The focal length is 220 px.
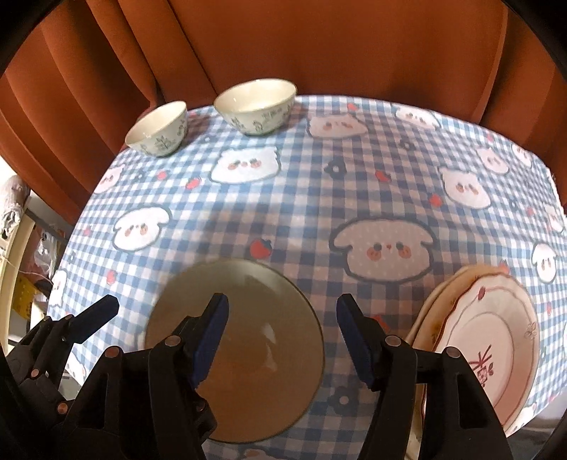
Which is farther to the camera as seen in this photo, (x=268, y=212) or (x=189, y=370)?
(x=268, y=212)

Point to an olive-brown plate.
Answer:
(262, 315)

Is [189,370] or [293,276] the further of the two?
[293,276]

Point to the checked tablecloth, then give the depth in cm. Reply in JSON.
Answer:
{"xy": [301, 198], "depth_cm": 24.7}

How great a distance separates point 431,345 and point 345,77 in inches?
16.89

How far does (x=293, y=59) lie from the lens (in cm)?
28.9

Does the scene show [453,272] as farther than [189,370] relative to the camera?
Yes

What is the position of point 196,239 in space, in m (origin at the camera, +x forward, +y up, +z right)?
(0.240, 0.005, -0.098)

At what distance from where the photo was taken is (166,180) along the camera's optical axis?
29.8 cm

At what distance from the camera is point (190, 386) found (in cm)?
6.0

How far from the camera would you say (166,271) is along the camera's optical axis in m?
0.23

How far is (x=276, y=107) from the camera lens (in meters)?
0.24

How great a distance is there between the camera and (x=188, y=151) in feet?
1.06

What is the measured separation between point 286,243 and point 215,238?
8.0cm

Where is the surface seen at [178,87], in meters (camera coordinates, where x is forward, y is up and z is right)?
(0.333, 0.327, -0.216)

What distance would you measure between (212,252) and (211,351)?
0.16 m

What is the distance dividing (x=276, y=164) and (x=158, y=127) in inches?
10.11

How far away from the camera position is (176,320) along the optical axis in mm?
131

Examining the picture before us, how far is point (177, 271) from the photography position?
22.3 centimetres
